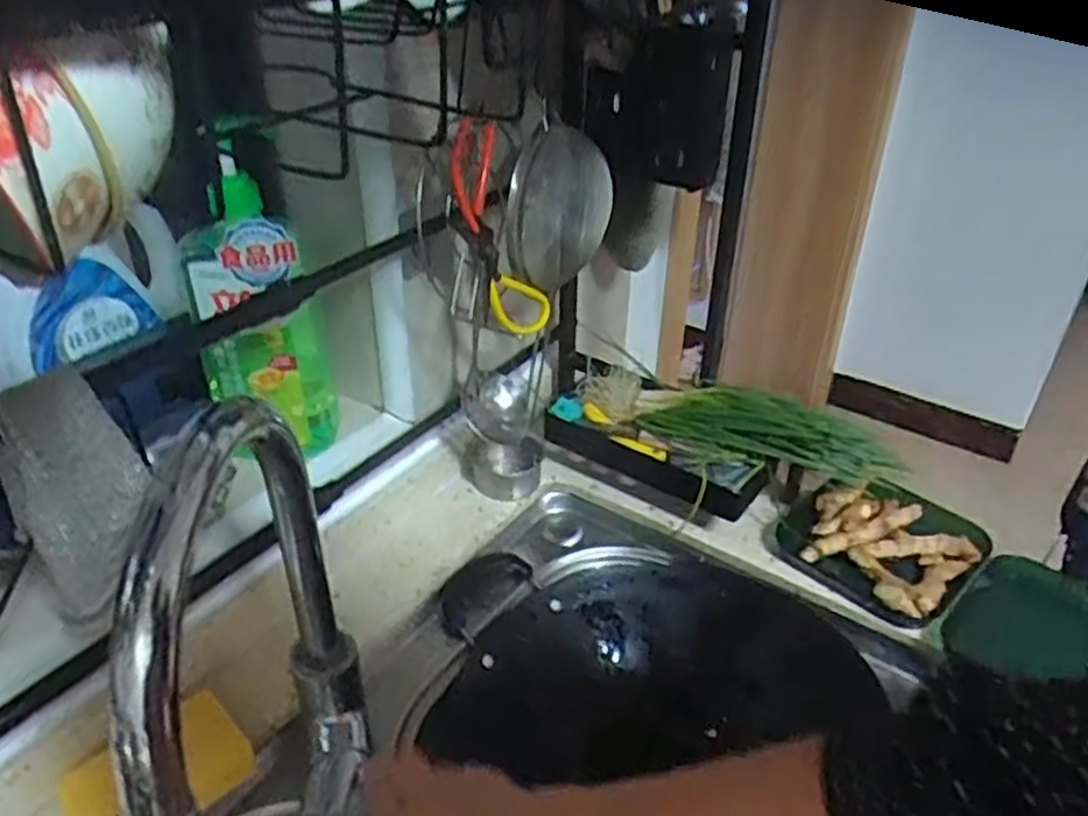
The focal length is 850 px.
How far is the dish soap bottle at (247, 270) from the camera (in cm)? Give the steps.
Edges: (230, 139), (301, 447)
True size ≈ 24.4 cm
Size in the image = √((301 − 230)² + (447 − 139)²) = 316 px
Distance from the camera = focal length × true size / size in the image = 850 × 24.4 / 316 = 65.6 cm
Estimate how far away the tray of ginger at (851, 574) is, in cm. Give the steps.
Edges: (798, 497), (960, 592)
True size ≈ 16.6 cm
Size in the image = √((960 − 798)² + (592 − 497)²) = 188 px
Distance from the camera = focal length × true size / size in the image = 850 × 16.6 / 188 = 75.1 cm
